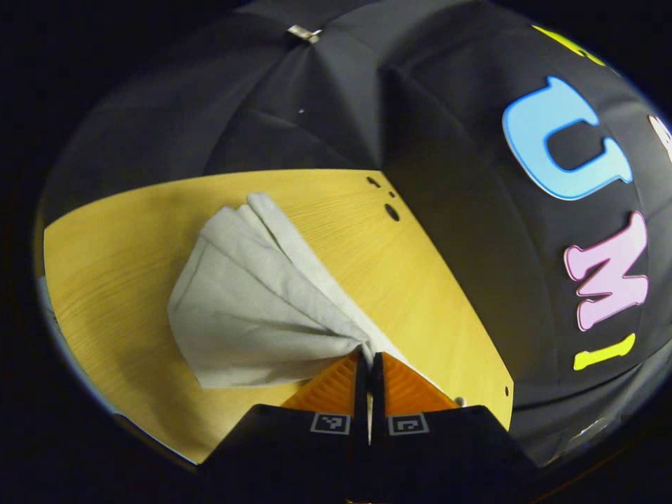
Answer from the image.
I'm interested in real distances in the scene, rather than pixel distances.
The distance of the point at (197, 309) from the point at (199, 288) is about 2 centimeters.
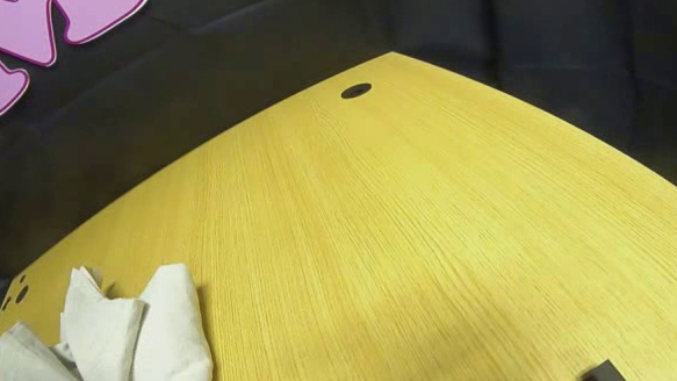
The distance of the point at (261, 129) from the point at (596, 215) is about 55 centimeters.
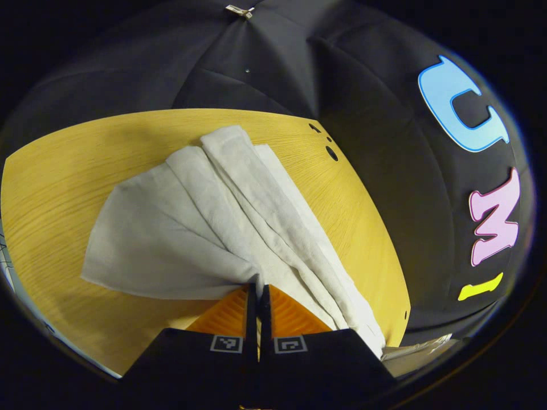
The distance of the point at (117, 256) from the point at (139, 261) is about 2 centimeters.
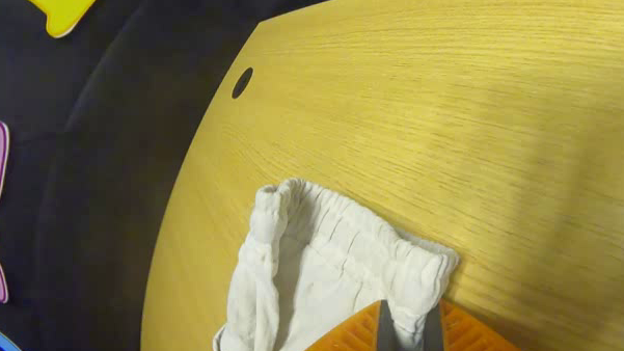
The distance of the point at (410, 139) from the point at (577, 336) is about 13 centimeters.
